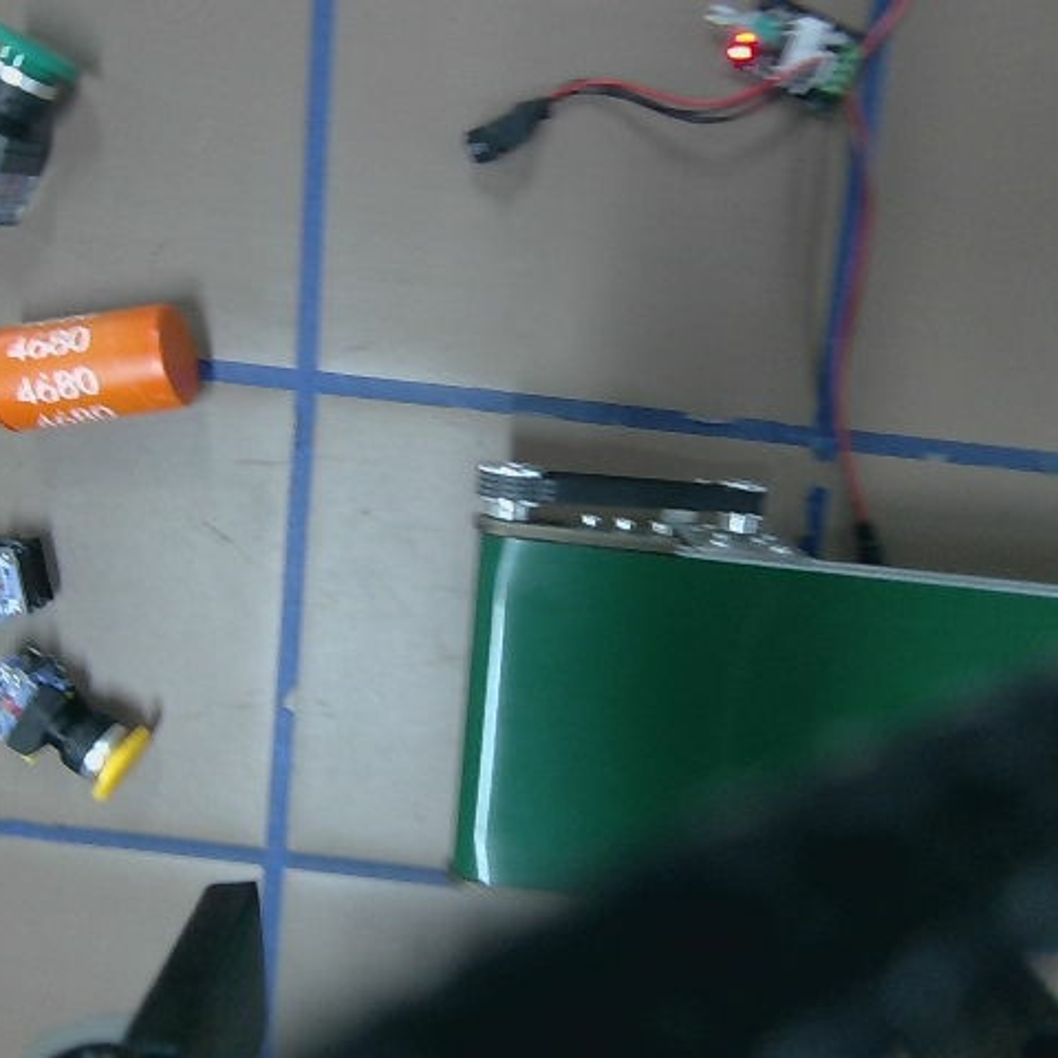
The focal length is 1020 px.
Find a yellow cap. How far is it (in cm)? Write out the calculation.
Pixel: (120, 761)
Edges: (94, 797), (145, 729)
Apparent size = √((145 - 94)² + (797 - 729)²) = 85 px
Real size ≈ 3.8 cm
Distance from the camera = focal length × real size / apparent size = 1020 × 3.8 / 85 = 45.6 cm
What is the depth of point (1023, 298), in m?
0.46
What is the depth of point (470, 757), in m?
0.43
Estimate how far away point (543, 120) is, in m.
0.45
